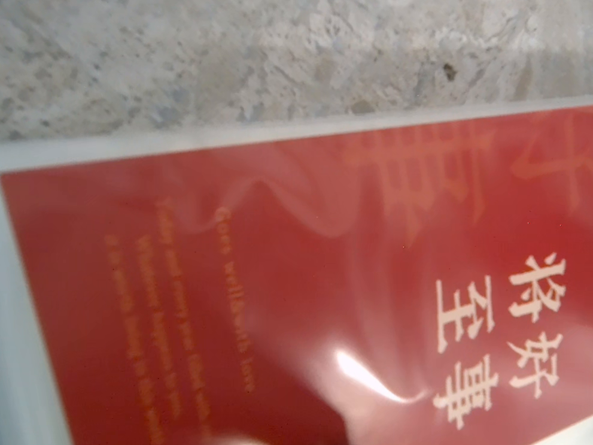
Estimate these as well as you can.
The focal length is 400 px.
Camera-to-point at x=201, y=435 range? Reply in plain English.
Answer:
The depth is 0.089 m.
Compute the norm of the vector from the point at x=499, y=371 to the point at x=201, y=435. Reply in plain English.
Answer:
They're about 0.081 m apart.
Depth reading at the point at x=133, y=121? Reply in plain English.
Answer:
Estimated at 0.095 m.
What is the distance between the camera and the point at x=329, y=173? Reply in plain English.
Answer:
It's roughly 0.092 m from the lens.
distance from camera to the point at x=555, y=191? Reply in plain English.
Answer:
Somewhere near 0.108 m.
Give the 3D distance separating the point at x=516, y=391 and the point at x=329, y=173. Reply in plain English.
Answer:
About 0.083 m, straight-line.
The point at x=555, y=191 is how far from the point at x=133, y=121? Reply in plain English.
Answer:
~0.112 m
